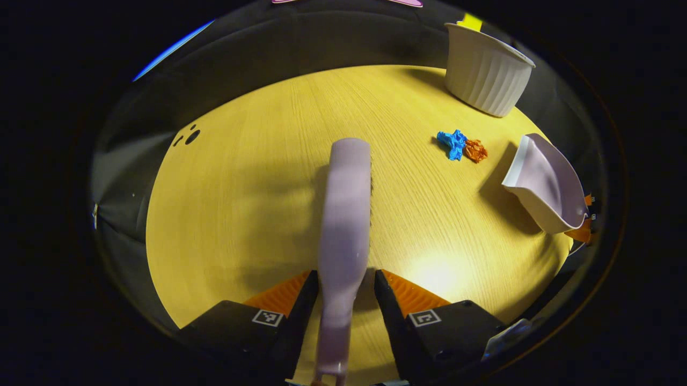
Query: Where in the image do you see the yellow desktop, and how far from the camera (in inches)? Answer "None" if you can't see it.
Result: (x=241, y=214), 7.4 inches
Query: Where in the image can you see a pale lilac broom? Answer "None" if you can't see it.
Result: (x=346, y=214)
